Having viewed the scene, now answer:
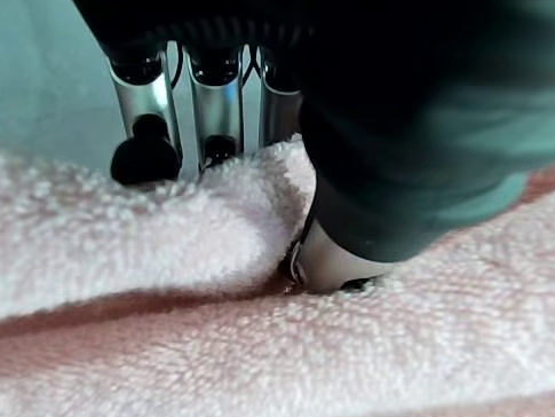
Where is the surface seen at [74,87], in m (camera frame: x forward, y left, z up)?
(0.201, 0.113, 0.067)

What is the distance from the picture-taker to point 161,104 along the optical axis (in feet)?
0.450

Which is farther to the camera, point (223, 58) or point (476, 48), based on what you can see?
point (223, 58)

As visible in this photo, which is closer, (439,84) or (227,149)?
(439,84)

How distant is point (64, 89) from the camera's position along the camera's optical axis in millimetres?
202

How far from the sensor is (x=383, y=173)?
6.8 centimetres

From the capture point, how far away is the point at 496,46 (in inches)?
1.90

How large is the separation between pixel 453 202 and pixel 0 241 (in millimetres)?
125

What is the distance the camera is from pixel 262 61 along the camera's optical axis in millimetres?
124

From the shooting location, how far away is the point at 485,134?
56mm

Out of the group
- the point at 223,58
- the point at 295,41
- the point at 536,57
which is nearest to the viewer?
the point at 536,57

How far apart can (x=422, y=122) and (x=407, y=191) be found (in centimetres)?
1.7

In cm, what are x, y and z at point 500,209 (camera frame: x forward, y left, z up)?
(7.5, -4.6, 0.0)

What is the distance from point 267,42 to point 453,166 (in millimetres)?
45

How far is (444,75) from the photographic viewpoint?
0.052 metres

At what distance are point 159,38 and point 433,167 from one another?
2.68 inches

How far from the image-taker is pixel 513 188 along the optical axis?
0.072 meters

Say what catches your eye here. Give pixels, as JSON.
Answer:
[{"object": "towel", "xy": [244, 374]}]
